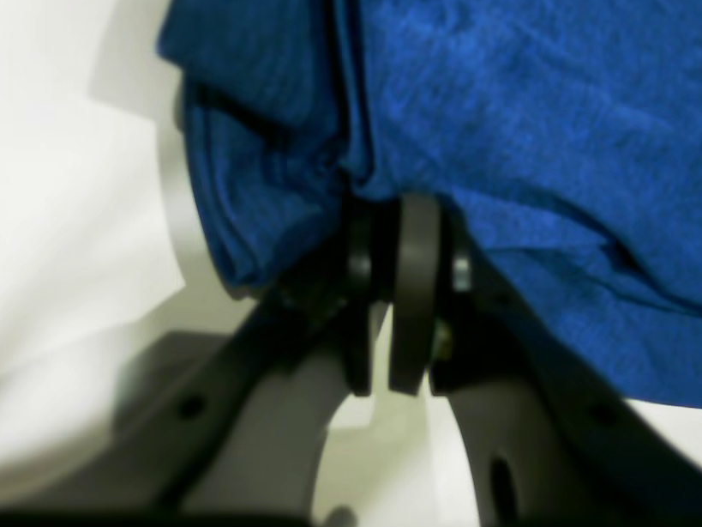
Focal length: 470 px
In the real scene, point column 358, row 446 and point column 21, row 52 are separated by 113 mm, point to point.
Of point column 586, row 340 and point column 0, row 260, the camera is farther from point column 586, row 340.
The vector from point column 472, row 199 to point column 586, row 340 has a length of 65 mm.
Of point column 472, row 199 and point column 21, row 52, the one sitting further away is point column 472, row 199.
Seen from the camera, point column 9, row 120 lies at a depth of 93 mm.
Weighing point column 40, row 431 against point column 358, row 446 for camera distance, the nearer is point column 40, row 431.
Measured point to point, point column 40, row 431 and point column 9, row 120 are 59 mm apart.
